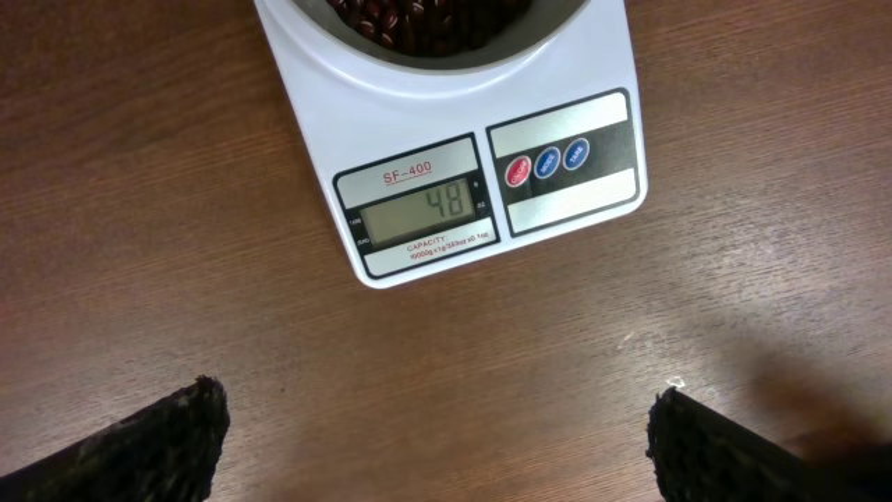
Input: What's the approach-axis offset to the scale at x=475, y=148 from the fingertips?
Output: 0.138 metres
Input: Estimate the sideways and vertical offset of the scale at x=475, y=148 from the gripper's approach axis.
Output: right: 0.014 metres, up: 0.023 metres
